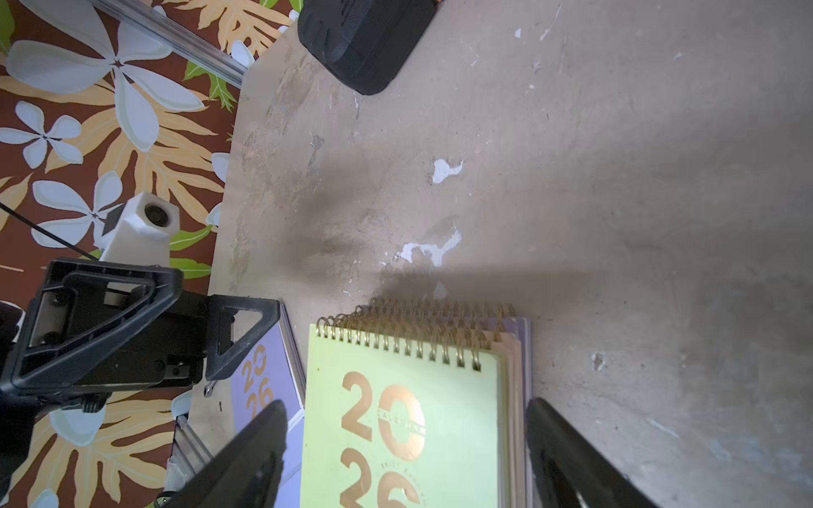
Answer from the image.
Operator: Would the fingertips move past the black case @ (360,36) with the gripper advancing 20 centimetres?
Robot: No.
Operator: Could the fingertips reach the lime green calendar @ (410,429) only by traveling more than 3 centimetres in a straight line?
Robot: Yes.
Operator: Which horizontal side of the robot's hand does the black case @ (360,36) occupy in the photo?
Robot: Left.
